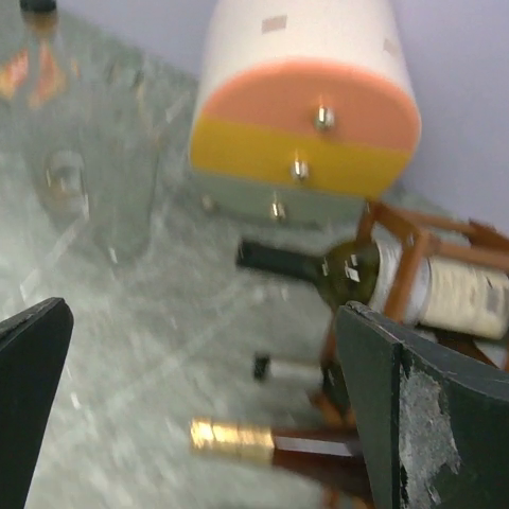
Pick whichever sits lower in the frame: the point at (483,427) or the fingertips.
The point at (483,427).
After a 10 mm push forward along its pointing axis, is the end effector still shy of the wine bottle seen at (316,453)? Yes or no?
Yes.
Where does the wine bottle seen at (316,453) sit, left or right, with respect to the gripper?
Right.
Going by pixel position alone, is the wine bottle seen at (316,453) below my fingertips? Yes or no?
Yes.
